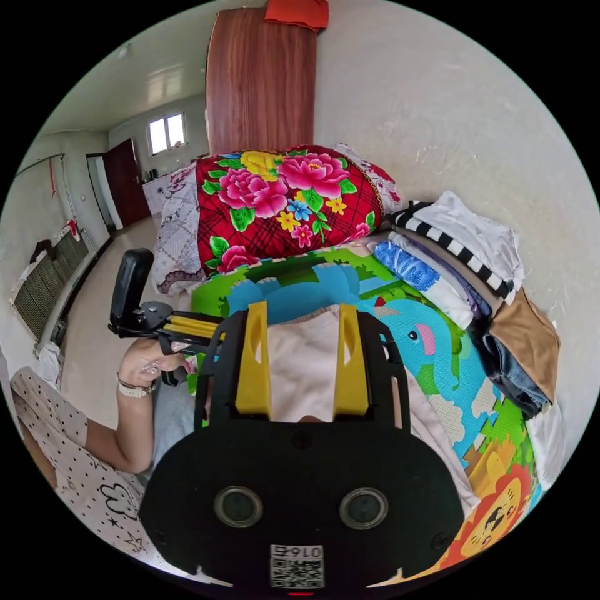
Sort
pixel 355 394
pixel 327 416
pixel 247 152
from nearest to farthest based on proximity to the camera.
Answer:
pixel 355 394 → pixel 327 416 → pixel 247 152

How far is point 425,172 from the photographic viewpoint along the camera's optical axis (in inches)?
22.21

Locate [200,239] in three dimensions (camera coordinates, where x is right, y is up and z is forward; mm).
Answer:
(-306, 200, 455)

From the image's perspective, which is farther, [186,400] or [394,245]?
[394,245]

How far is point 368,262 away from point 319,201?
0.973 feet

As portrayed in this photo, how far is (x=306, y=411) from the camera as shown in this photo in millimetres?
272

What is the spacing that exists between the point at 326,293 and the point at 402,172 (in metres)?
0.805

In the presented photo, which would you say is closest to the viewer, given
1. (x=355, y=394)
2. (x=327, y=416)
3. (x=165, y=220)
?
(x=355, y=394)

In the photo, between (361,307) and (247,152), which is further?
(247,152)

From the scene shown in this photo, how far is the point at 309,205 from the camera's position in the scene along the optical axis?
59.1 centimetres

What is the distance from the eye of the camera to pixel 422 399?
0.274 m

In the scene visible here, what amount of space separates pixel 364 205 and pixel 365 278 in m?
0.340

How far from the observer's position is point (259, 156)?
0.628 m

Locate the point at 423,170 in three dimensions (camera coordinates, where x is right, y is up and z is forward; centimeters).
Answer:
(57.9, 64.4, 57.1)

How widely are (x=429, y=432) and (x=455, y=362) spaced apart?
218 mm

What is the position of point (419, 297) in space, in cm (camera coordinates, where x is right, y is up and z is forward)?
(38.7, 2.7, 51.0)

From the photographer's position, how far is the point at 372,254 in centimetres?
66.9

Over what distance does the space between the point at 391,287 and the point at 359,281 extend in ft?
0.367

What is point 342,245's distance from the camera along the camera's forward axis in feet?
2.258

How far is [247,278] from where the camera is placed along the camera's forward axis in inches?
20.73

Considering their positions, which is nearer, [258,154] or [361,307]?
[361,307]

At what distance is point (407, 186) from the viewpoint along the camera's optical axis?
682mm

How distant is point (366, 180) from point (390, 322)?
631mm
